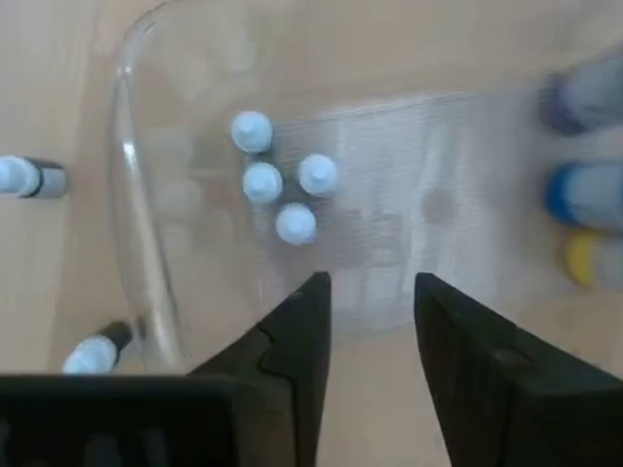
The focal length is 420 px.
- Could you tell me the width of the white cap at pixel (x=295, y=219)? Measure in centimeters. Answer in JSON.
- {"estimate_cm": 2}
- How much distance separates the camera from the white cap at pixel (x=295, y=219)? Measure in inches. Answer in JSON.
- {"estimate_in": 7}
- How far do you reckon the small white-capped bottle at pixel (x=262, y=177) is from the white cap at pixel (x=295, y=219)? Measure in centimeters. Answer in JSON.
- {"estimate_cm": 2}
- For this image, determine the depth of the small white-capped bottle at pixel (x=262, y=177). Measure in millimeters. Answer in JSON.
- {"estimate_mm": 179}
